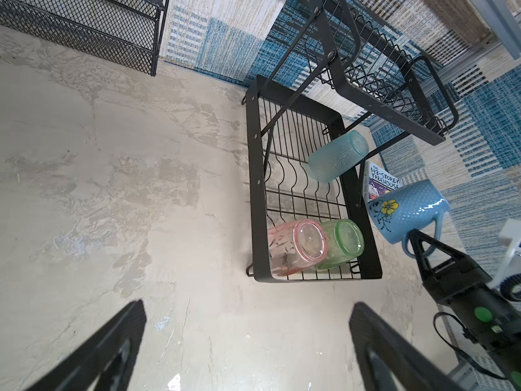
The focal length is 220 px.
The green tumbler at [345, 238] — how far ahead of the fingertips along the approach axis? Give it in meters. About 0.230 meters.
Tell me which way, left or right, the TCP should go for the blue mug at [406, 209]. Right.
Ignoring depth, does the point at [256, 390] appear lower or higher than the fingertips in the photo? Lower.
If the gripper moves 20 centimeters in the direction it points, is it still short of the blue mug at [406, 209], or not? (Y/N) Y.
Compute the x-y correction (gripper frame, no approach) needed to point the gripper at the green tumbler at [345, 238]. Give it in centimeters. Right 16.1 centimeters; down 14.5 centimeters.
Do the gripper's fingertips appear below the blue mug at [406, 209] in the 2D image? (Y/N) Y.
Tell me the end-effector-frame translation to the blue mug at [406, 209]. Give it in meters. Right 0.267 meters; down 0.107 meters; forward 0.254 meters.
